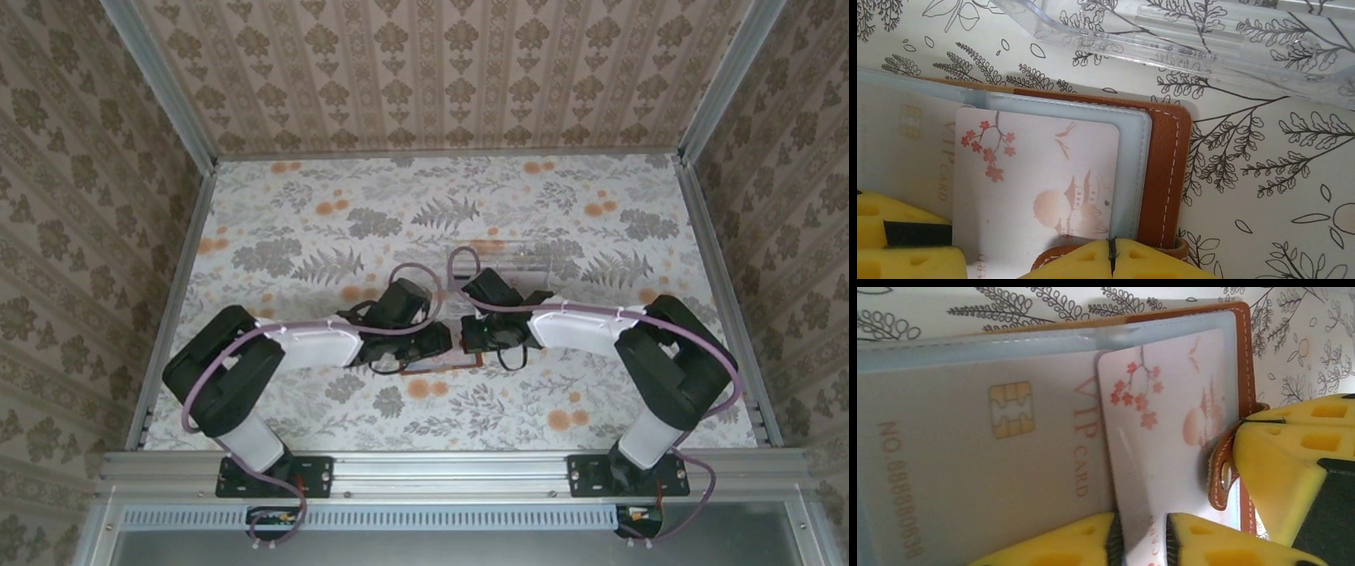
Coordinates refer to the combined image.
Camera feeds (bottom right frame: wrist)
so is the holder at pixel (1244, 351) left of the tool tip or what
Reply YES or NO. NO
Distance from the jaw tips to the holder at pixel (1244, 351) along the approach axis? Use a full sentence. The gripper's remaining advance to be level with the holder at pixel (1244, 351) is 5.1 cm.
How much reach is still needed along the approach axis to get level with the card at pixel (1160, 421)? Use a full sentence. For the fingertips to be even with the card at pixel (1160, 421), the arm must advance 1.3 cm.
